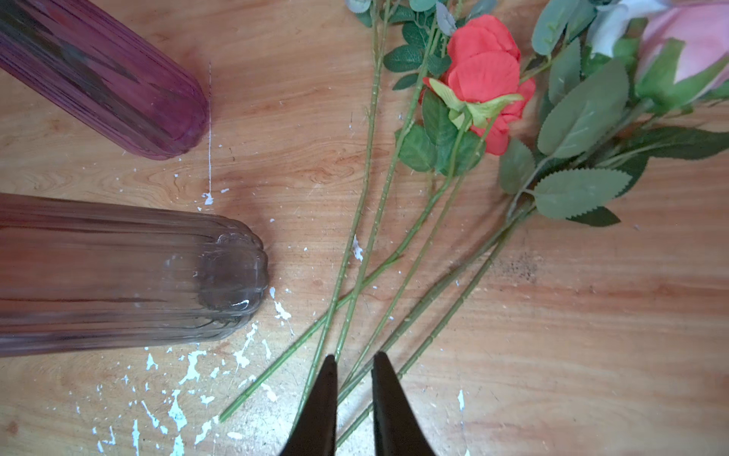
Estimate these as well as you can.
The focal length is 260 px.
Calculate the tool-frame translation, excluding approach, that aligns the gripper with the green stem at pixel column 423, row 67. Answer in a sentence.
Relative to where the gripper currently aims, the green stem at pixel column 423, row 67 lies 6.7cm to the right and 10.0cm up.
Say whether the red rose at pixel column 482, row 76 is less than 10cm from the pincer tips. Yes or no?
No
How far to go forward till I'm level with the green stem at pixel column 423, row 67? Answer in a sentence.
The remaining forward travel before the fingers are even with the green stem at pixel column 423, row 67 is 20.9cm.
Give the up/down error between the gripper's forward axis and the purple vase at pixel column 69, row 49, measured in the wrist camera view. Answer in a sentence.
From the hand camera's perspective, the purple vase at pixel column 69, row 49 is offset from the gripper centerline by 10.8cm up.
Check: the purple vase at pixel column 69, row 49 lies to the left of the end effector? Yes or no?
Yes
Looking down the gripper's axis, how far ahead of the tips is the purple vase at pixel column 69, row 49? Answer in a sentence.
Measured along the approach axis, the fingertips are short of the purple vase at pixel column 69, row 49 by 16.2cm.
